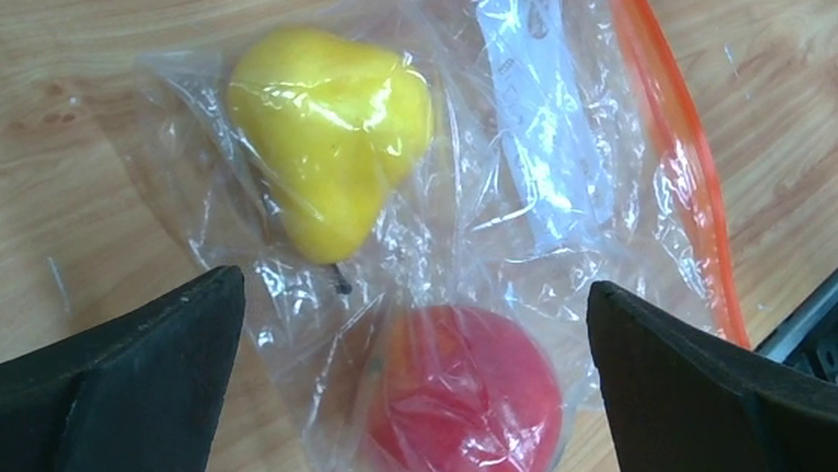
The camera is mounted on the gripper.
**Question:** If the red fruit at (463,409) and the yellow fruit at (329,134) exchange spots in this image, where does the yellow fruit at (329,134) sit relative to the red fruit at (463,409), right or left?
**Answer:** Right

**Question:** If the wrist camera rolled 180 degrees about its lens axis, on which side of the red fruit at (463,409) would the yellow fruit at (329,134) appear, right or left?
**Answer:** Right

